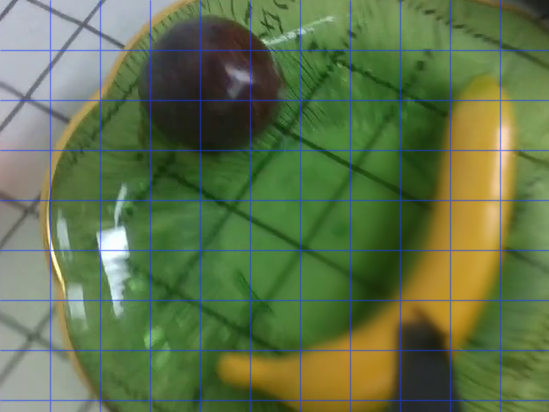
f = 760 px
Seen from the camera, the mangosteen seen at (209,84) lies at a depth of 30 cm.
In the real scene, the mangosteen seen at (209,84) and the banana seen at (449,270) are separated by 12 cm, point to point.
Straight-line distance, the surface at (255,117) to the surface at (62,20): 14 cm.
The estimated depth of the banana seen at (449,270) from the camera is 30 cm.
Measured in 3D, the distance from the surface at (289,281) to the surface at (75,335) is 9 cm.
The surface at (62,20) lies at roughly 40 cm from the camera.
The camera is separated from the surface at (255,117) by 31 cm.
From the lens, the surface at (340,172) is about 35 cm away.
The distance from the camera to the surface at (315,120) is 36 cm.
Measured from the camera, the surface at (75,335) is 31 cm away.
